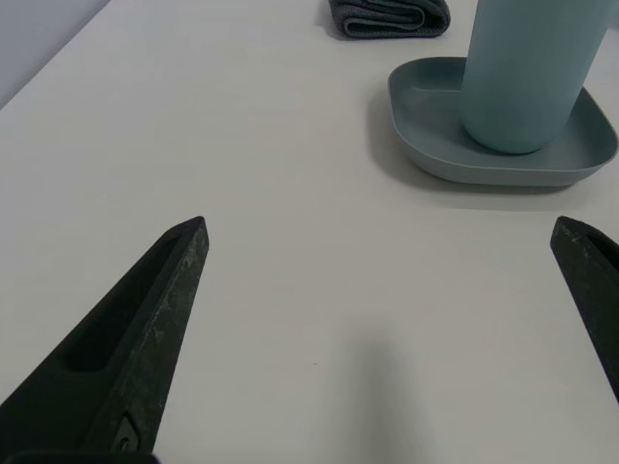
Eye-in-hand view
Relative to the camera, the worktop at <283, 303> sits at a depth of 21.4 cm.
The z-distance from the camera to pixel <59, 173> is 28.7 cm.
From the lens, pixel <574, 414> is about 17.2 cm away.
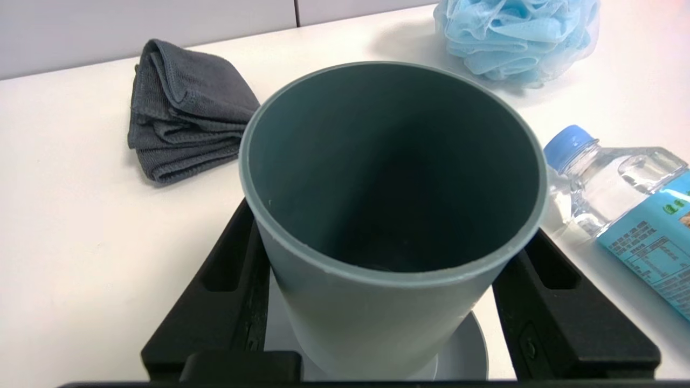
Relative to the camera, the dish at <464, 360> sits at a depth of 18.2 cm.
The z-distance from the camera to the cup at <377, 324> is 7.4 cm.
From the lens, pixel <564, 217> is about 24.8 cm away.
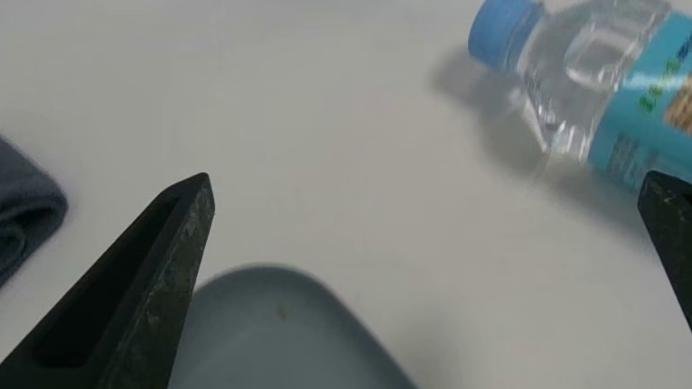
Relative to the camera, pixel <454, 147> sits at a depth of 26.0 cm.
The z-distance from the camera to pixel <573, 231> is 23.1 cm.
From the lens, pixel <98, 328> is about 8.5 cm away.
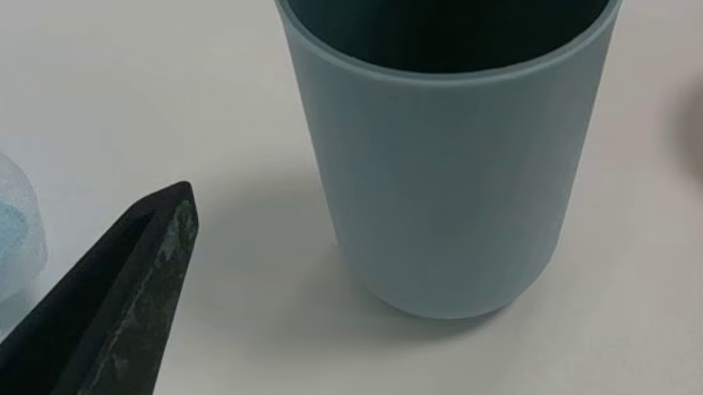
Relative to the camera, the cup at <454, 104> sits at a depth of 13.0 cm.
The z-distance from the camera to pixel <490, 77> is 12.5 cm.
From the lens, pixel <391, 151> is about 14.4 cm away.
